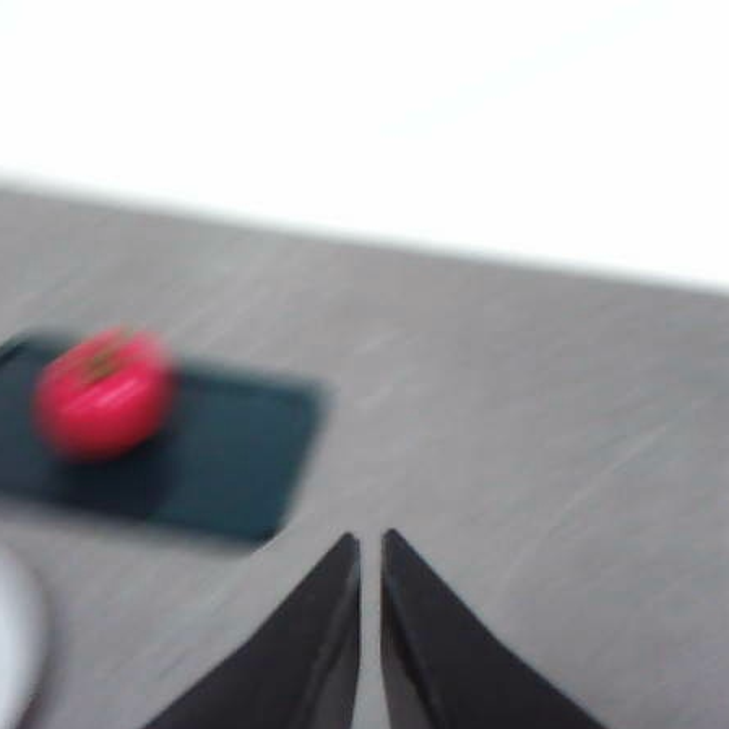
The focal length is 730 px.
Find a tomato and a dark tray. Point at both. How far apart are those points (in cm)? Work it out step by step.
Tomato: pixel (103, 395), depth ≈ 46.4 cm
Dark tray: pixel (218, 471), depth ≈ 50.1 cm
Gap in the image plane ≈ 8.4 cm
Depth gap = 50.1 - 46.4 = 3.7 cm
Distance = sqrt(gap in the image plane^2 + depth gap^2) = sqrt(8.4^2 + 3.7^2) = 9.2 cm
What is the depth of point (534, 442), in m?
0.562
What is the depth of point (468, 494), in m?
0.510
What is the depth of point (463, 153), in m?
0.740
